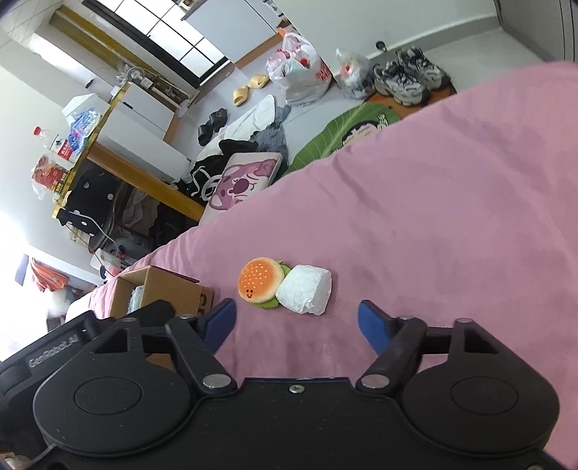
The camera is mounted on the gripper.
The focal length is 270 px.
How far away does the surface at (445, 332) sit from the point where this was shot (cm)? 7.9
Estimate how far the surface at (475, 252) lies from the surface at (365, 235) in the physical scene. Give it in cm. 9.9
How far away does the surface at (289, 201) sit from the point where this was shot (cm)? 30.8
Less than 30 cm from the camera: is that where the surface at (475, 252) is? Yes
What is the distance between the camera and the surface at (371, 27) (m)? 0.822
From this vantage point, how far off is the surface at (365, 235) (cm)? 23.5
